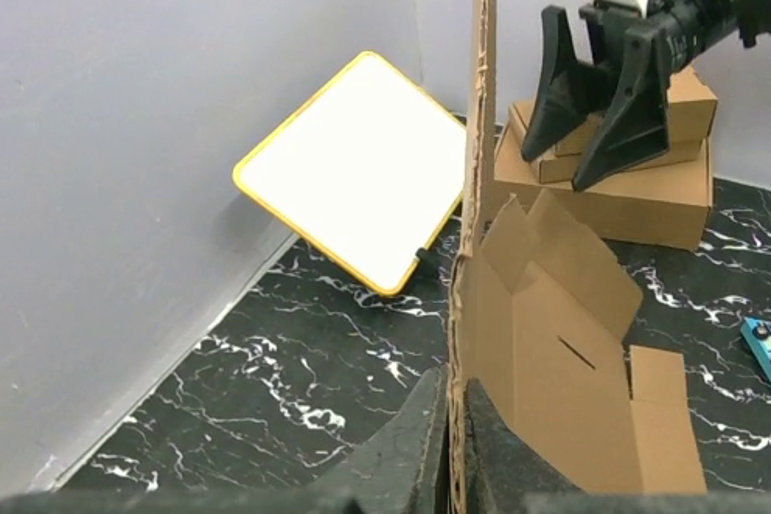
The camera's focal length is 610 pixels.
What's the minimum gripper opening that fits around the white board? 0.209 m
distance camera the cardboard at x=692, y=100 0.667 m
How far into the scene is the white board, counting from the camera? 0.698 m
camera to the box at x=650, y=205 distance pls 0.696 m
